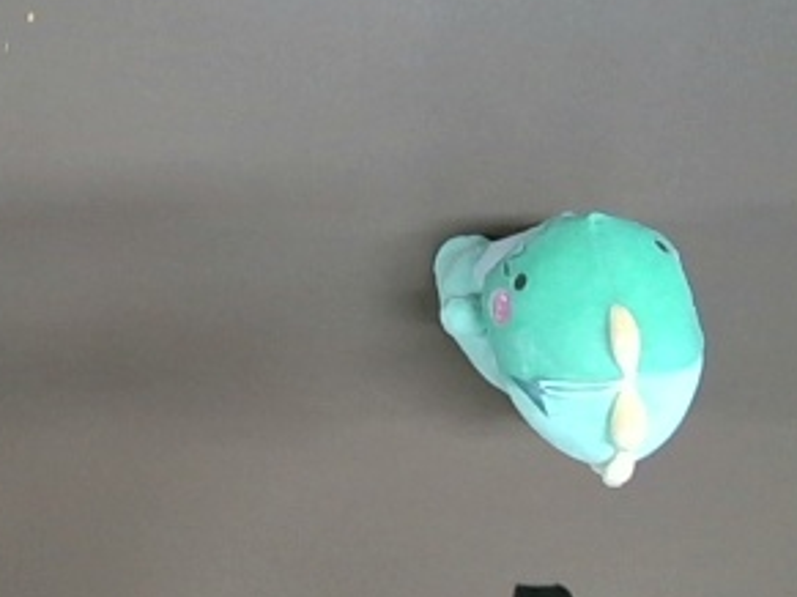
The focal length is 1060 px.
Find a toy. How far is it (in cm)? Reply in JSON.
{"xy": [573, 313], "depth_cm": 46.9}
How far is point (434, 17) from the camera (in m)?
0.620
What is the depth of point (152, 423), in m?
0.668
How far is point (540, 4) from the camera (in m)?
0.617
